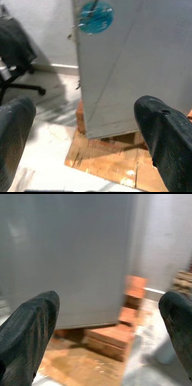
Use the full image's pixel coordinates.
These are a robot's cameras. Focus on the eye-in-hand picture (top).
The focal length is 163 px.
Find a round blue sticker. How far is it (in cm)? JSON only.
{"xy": [95, 16], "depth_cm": 33.8}
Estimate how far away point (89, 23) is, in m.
0.349
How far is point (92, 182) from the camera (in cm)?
77.5
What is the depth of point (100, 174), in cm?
79.5
